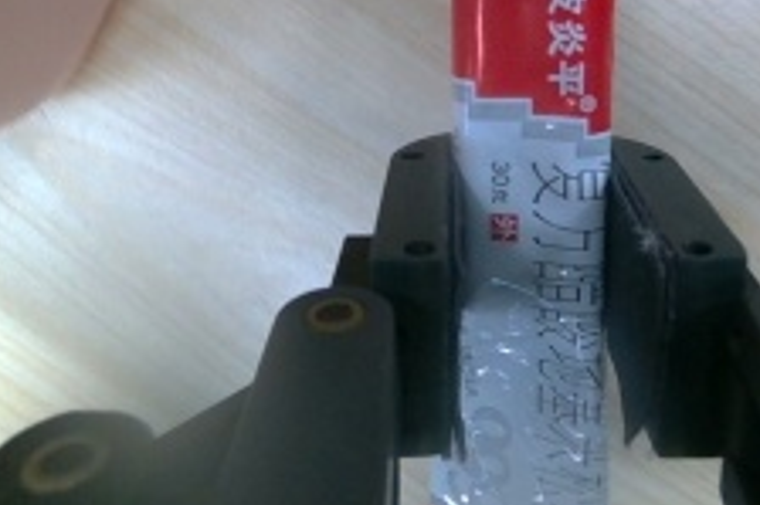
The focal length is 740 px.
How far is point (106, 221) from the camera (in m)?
0.14
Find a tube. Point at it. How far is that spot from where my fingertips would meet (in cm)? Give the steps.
Where the fingertips would meet: pixel (518, 194), depth ≈ 11.2 cm
Tube: pixel (517, 486), depth ≈ 9.5 cm
Forward = object depth - fingertip depth = 9.5 - 11.2 = -1.7 cm
Right of the fingertips ≈ -0.1 cm
Down from the fingertips ≈ 3.7 cm
Straight-line distance = √(forward² + right² + down²) = √((-1.7)² + (-0.1)² + 3.7²) = 4.1 cm
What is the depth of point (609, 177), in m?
0.09
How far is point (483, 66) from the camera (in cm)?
8.8
